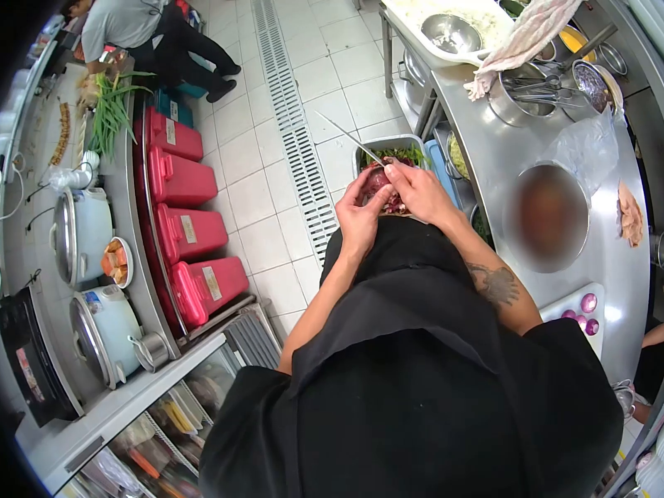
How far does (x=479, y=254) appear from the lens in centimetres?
33.9

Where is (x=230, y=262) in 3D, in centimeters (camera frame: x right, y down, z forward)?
(-63.9, 8.3, 151.8)

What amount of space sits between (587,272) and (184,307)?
1.555 m

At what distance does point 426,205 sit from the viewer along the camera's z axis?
1.162ft

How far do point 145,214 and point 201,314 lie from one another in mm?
543

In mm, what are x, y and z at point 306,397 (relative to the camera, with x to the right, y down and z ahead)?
(-26, 129, 198)

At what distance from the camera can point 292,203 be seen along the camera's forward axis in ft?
4.896

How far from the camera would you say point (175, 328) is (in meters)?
0.943

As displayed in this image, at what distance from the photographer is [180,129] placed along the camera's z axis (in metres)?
1.376

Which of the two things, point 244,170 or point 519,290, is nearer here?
point 519,290

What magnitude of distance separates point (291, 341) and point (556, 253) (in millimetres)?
649

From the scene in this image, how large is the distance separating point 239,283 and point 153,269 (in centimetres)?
60.5

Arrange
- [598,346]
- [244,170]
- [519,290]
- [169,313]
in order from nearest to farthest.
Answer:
[519,290] < [598,346] < [169,313] < [244,170]

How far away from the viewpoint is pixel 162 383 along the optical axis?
699 mm

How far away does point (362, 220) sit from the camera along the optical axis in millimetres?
398

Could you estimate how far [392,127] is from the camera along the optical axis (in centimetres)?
128.5

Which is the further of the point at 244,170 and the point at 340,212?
the point at 244,170

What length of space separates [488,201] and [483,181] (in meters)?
0.048

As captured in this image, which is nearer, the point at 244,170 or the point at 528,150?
the point at 528,150

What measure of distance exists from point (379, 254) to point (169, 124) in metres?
1.569

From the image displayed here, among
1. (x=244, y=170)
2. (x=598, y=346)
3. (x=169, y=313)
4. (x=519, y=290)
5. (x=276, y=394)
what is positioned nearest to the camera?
(x=276, y=394)

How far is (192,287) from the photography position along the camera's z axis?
107.2cm

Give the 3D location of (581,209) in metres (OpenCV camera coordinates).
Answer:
(0.642, -0.111, 0.422)
